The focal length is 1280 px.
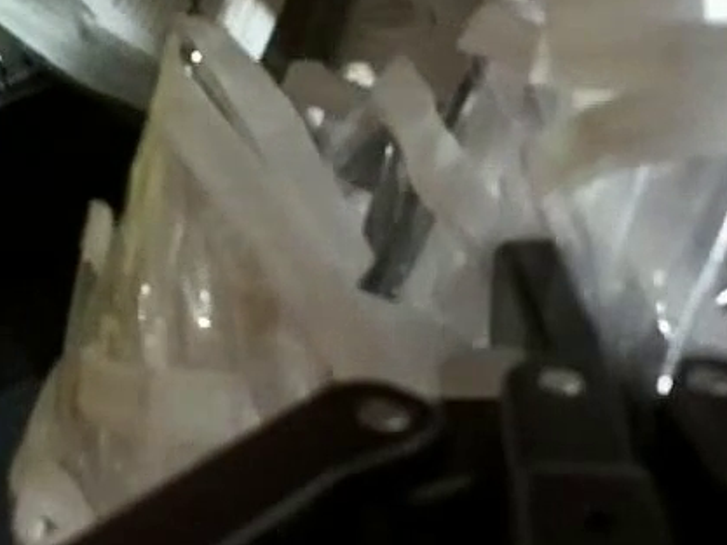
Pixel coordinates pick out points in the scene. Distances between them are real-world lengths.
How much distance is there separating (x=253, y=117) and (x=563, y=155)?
45 millimetres

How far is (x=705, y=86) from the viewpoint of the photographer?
0.169m

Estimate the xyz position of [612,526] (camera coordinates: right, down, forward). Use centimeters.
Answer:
(1.9, 1.9, 9.9)

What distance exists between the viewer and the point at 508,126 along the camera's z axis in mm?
175

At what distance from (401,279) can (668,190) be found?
0.038 metres

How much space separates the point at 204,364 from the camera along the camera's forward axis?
0.185m

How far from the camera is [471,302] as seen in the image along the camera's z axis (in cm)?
17.1

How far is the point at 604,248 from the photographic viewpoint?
0.539ft

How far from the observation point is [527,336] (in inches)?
5.83

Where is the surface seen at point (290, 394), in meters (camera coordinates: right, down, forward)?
(-0.010, 0.017, 0.178)

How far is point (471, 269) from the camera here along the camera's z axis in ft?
0.565

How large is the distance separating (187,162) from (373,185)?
27 millimetres

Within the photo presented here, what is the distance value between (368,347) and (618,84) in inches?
1.94

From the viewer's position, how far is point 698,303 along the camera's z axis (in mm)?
162

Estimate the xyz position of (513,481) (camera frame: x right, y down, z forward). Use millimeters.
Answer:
(12, 17, 106)

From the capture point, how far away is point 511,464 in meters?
0.111
